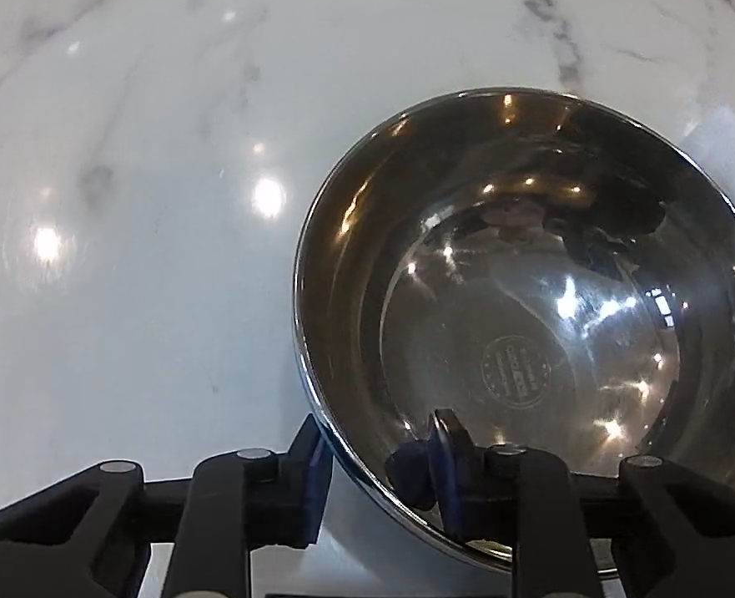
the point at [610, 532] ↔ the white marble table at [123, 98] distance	240 millimeters.
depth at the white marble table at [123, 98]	239 millimeters.
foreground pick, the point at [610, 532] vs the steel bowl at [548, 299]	The point at [610, 532].
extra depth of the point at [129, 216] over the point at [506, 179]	49 millimeters.
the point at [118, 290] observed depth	203 millimeters.
